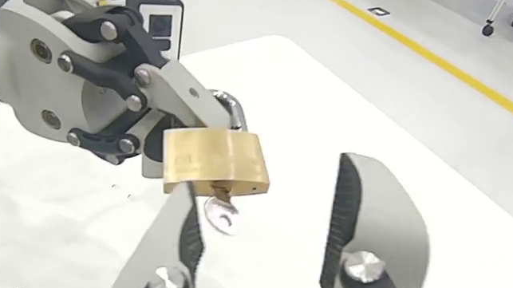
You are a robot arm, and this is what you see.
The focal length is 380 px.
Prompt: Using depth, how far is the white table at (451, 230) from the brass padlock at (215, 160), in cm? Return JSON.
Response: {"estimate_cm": 31.2}

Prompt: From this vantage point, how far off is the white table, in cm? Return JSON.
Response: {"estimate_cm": 38.7}

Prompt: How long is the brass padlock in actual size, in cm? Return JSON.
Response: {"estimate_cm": 4.8}

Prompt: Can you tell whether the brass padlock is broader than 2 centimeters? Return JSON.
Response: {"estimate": true}

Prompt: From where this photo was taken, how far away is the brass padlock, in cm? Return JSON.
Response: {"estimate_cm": 17.4}

